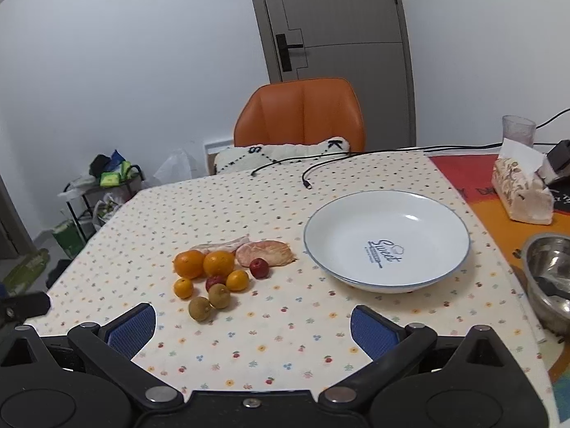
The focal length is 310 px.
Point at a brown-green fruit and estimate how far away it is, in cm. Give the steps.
Position in the image: (218, 292)
Edges: (218, 283), (221, 309)
Size in the image = sqrt((221 - 218)**2 + (309 - 283)**2) = 26 px
Real size ~ 2.9 cm
Depth = focal length * real size / size in the image = 310 * 2.9 / 26 = 34.6 cm
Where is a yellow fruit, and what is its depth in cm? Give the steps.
Position in the image: (218, 263)
Edges: (203, 263), (234, 264)
Size in the image = sqrt((234 - 203)**2 + (264 - 263)**2) = 31 px
Real size ~ 3.8 cm
Depth = focal length * real size / size in the image = 310 * 3.8 / 31 = 38.0 cm
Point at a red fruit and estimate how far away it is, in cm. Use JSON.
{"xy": [259, 269], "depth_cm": 36.9}
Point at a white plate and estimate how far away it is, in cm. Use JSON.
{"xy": [378, 241], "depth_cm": 37.7}
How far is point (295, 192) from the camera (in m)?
0.560
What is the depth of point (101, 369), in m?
0.063
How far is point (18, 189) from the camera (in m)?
2.190
